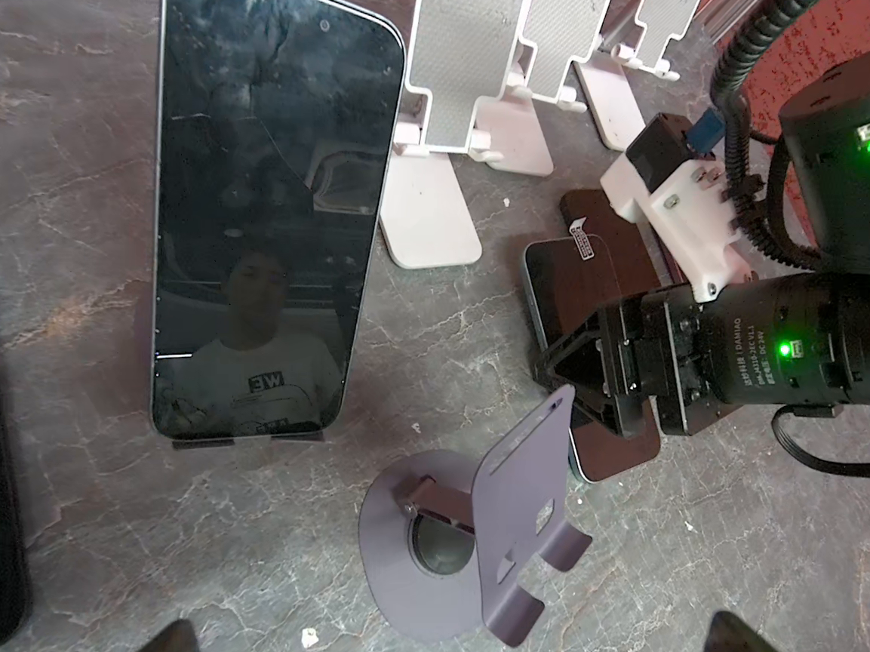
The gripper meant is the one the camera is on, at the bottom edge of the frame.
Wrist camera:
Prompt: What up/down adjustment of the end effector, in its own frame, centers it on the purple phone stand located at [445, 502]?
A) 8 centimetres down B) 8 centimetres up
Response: A

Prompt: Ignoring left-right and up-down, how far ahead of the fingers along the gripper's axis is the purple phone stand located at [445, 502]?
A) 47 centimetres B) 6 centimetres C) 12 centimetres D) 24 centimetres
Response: C

